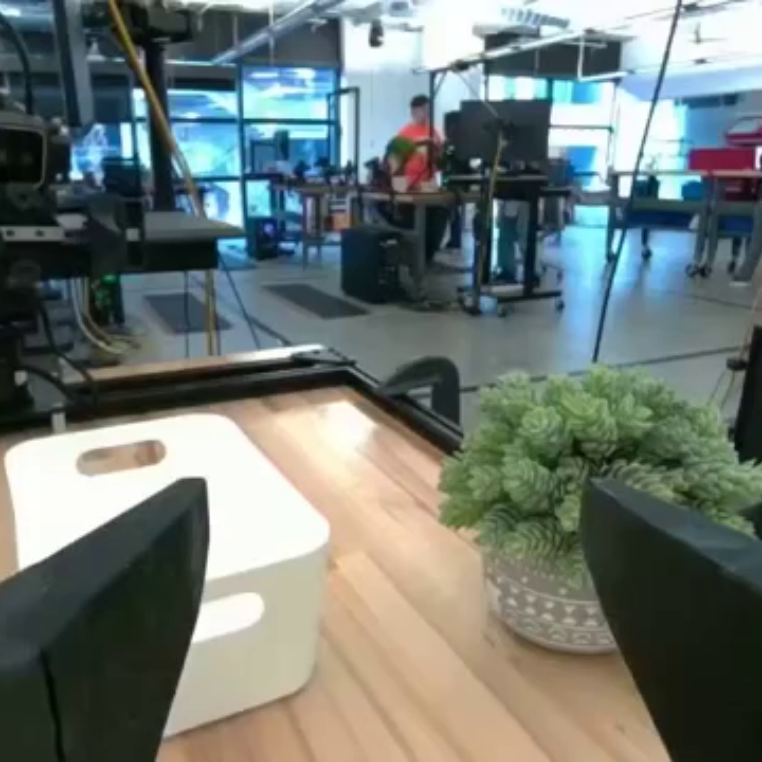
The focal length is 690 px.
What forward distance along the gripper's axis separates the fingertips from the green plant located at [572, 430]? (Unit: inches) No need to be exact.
8 inches
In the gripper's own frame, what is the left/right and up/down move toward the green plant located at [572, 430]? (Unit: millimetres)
100 millimetres to the right / 81 millimetres down
